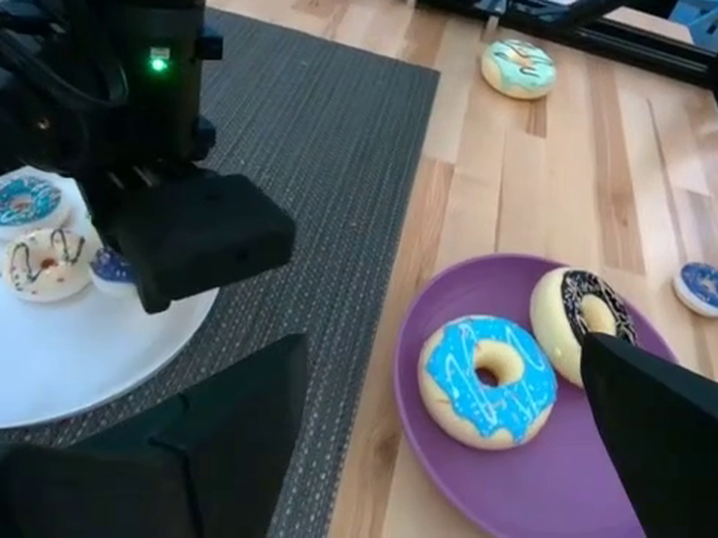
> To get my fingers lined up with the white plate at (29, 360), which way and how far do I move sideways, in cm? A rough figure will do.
left by 22 cm
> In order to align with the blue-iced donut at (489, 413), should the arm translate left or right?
right
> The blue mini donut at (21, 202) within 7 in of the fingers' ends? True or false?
false
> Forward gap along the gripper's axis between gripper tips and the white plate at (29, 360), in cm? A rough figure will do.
13 cm
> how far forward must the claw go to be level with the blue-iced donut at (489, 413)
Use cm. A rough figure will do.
13 cm
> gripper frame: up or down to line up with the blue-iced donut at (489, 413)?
down
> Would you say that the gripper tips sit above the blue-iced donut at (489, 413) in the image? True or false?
true
